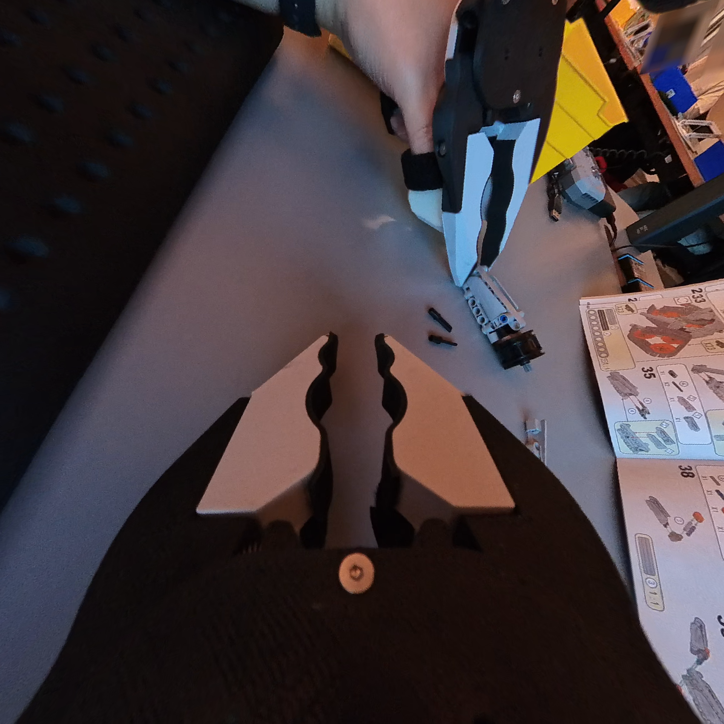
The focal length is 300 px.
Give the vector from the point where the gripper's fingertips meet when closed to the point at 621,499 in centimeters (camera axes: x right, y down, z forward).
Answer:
(21.6, 12.6, 9.7)

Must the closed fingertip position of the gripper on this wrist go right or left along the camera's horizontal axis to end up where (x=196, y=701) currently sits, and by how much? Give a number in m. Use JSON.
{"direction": "left", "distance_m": 0.019}

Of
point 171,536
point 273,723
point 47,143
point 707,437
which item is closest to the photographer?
point 273,723

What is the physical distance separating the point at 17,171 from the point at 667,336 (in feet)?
1.474

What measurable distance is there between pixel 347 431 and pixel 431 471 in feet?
0.306

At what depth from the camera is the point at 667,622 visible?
20.7 centimetres

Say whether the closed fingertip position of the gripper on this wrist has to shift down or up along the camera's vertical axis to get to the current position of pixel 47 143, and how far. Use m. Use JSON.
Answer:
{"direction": "up", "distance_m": 0.070}

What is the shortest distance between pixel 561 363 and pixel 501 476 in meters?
0.270

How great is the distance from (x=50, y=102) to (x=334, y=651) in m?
0.203

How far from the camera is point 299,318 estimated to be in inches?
6.63

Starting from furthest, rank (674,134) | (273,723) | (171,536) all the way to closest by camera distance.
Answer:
1. (674,134)
2. (171,536)
3. (273,723)

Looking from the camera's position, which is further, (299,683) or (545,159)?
(545,159)

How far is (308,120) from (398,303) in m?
0.155

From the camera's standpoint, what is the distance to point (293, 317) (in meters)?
0.167

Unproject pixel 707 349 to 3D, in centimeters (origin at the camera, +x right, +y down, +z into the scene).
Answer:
(29.7, -1.1, 26.1)

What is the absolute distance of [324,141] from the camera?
0.227 meters

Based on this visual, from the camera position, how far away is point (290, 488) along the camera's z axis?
0.067 metres

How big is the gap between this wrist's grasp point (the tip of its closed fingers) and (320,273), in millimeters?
58

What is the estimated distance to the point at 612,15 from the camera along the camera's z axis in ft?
8.032

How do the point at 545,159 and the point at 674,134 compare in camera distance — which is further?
the point at 674,134

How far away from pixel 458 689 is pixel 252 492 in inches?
1.89

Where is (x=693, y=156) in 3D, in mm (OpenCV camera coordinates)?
(1830, -1137, 1678)

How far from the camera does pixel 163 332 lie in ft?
0.437

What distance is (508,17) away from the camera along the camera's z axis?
14.7 cm

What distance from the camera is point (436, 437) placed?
80 mm

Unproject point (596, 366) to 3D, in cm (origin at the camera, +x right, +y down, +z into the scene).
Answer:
(22.9, 0.5, 29.7)

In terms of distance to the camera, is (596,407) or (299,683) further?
(596,407)
